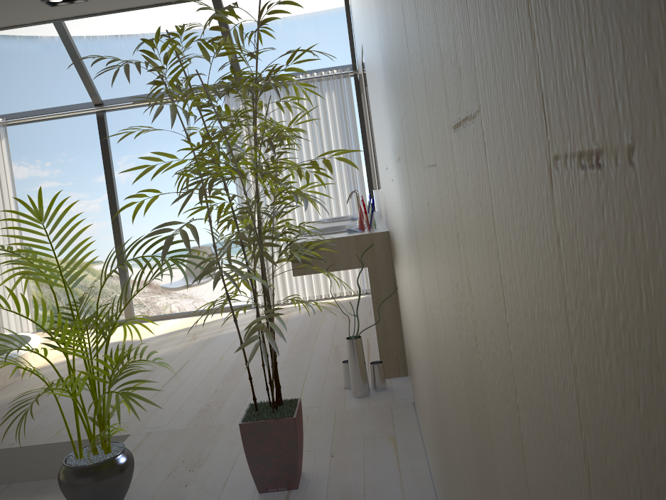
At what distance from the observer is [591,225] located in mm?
318

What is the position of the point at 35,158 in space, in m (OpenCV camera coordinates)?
(-6.98, -2.15, 14.58)

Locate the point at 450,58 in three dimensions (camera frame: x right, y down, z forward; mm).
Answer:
(126, -205, 662)

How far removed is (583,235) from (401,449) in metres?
2.30

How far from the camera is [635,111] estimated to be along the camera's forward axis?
0.25m

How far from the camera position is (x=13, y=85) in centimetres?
1428

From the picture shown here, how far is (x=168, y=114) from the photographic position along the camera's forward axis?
622 inches

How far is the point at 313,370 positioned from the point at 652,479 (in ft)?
11.5

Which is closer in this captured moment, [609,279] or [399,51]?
[609,279]

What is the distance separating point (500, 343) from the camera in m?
0.61

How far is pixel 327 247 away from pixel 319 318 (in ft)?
6.37

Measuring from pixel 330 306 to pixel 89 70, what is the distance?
12247 millimetres

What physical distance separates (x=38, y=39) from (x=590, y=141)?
1667cm

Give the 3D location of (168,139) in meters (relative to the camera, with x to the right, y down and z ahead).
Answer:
(-4.18, -2.82, 15.83)

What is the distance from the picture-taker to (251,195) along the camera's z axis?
5.80 meters

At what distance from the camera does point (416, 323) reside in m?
1.93

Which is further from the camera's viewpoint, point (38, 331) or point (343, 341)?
point (38, 331)

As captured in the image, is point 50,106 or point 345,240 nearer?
point 345,240

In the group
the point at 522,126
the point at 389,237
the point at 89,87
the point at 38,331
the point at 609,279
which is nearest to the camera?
the point at 609,279

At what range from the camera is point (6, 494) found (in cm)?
299

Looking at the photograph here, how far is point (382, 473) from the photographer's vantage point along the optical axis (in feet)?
7.61

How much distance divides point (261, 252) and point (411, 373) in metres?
1.01

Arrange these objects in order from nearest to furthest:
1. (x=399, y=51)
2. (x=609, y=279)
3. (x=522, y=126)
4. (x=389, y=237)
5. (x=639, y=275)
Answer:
(x=639, y=275)
(x=609, y=279)
(x=522, y=126)
(x=399, y=51)
(x=389, y=237)
